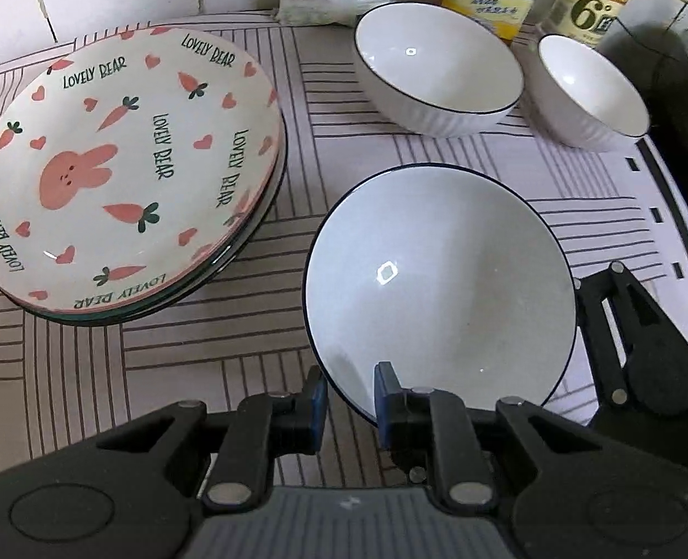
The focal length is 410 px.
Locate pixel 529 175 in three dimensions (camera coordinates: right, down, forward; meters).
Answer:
(0.143, -0.081, 0.288)

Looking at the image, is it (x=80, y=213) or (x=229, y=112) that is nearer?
(x=80, y=213)

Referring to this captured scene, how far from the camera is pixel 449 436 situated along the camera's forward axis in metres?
0.078

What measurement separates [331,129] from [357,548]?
265mm

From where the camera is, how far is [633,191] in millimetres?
310

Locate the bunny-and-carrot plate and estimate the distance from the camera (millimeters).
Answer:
[122, 169], 213 millimeters

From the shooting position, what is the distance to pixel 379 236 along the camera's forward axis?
0.178m

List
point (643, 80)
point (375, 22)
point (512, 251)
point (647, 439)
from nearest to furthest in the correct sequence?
1. point (647, 439)
2. point (512, 251)
3. point (375, 22)
4. point (643, 80)

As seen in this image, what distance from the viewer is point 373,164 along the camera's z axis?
0.267m

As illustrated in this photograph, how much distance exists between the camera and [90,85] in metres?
0.224

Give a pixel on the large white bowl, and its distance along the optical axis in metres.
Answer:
(438, 290), 0.188 metres

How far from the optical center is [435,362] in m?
0.182

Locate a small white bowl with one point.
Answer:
(591,93)

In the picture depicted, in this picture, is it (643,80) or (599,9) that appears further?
(643,80)

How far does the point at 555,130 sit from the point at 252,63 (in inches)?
9.44

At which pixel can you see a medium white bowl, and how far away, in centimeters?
(438, 66), 28.3 centimeters

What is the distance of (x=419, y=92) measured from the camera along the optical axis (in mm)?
295

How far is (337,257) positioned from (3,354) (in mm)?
214

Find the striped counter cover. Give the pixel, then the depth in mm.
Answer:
(66,373), 191 mm

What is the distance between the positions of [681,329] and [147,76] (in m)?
0.465

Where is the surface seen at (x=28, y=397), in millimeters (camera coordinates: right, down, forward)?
(-184, 68, 181)

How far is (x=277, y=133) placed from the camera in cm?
20.2
